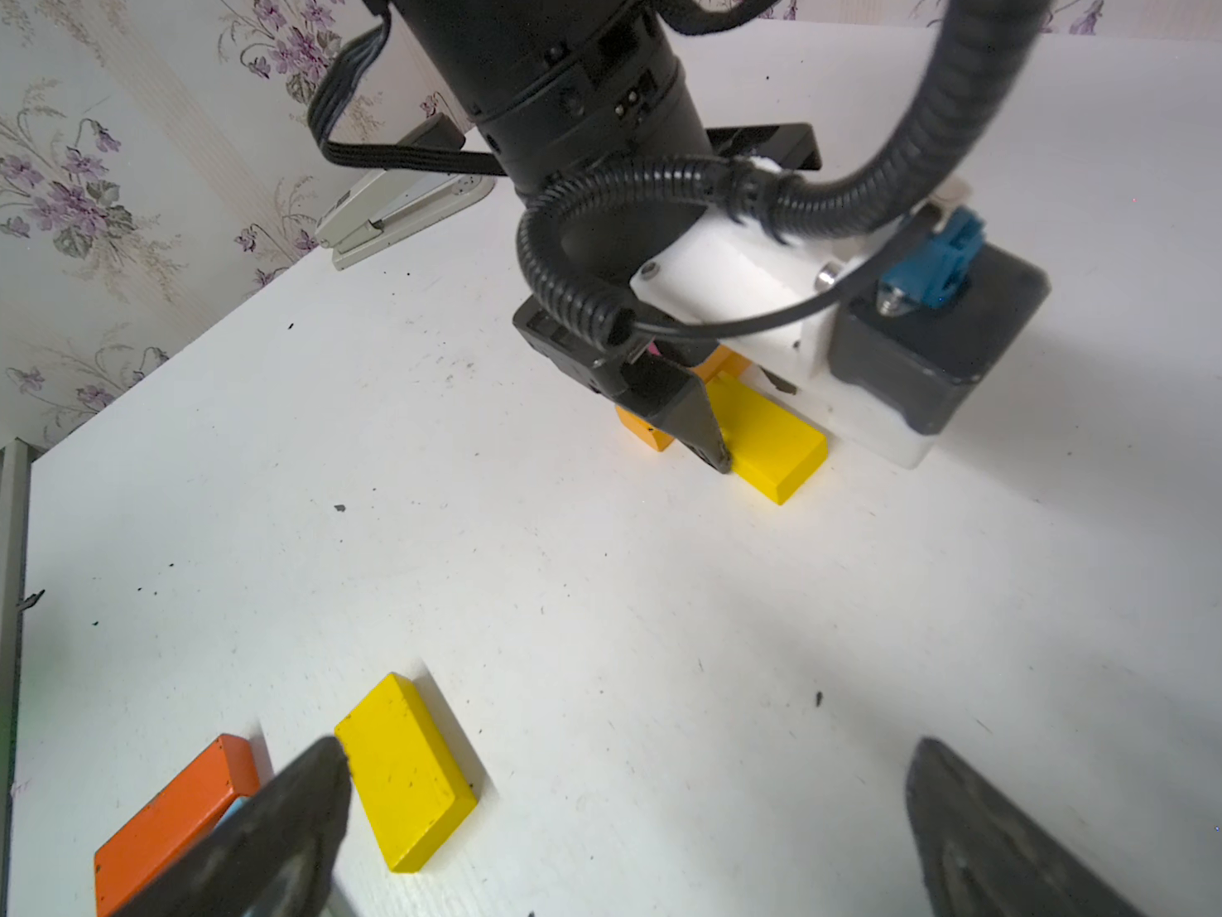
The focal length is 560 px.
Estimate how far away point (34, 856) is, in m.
0.252
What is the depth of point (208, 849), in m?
0.069
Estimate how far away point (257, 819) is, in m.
0.075
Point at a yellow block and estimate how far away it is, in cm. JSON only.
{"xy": [415, 793], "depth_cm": 19.8}
